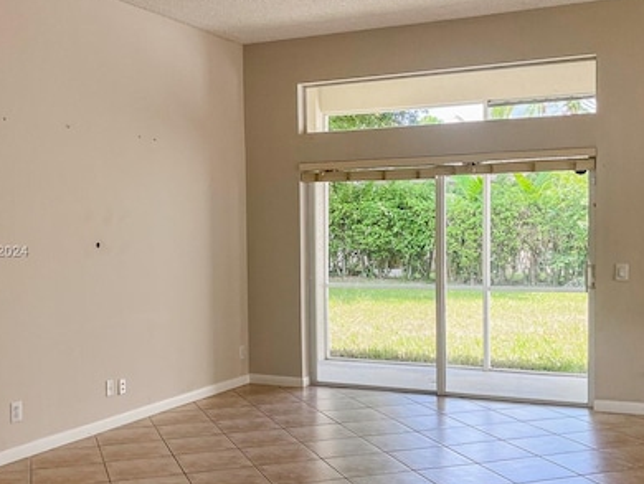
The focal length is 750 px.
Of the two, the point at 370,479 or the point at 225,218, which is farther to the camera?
the point at 225,218

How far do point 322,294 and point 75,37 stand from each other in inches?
119

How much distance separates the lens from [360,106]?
6561mm

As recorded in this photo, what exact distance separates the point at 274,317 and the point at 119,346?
5.65 feet

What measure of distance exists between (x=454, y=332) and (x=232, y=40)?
10.6ft

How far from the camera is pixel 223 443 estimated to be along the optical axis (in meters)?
4.97

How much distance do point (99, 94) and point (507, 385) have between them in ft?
12.9

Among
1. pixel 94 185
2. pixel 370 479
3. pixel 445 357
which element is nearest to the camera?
pixel 370 479

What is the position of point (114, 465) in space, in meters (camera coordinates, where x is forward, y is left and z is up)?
(4.56, 1.26, -1.35)

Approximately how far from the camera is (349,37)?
6479mm

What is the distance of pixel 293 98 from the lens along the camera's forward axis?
6.72 m

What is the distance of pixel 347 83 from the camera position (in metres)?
6.60

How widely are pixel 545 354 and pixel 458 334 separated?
0.73 m

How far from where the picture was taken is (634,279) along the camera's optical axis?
5.52m

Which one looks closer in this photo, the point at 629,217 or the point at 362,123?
the point at 629,217

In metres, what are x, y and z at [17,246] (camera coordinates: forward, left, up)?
(4.69, 1.88, -0.03)

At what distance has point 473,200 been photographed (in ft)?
20.3

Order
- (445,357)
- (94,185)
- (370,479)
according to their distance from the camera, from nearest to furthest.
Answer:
1. (370,479)
2. (94,185)
3. (445,357)

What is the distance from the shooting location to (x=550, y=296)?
19.3 ft

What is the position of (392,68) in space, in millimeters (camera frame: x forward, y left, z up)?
(6303, -593, 1459)

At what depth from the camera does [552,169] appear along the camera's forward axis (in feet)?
18.9

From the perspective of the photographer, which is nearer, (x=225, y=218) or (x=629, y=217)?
(x=629, y=217)

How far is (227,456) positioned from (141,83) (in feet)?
9.34
